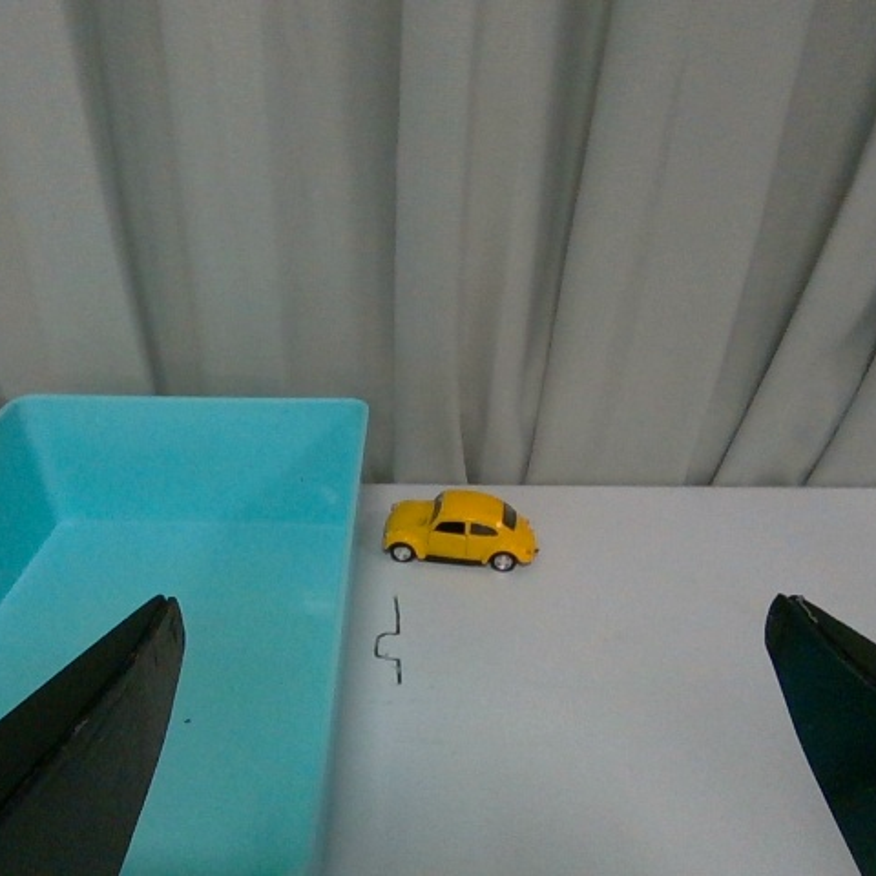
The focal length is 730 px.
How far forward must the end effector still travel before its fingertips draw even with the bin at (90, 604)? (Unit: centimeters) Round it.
28cm
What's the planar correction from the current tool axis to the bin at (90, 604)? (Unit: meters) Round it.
left: 0.21m, down: 0.25m
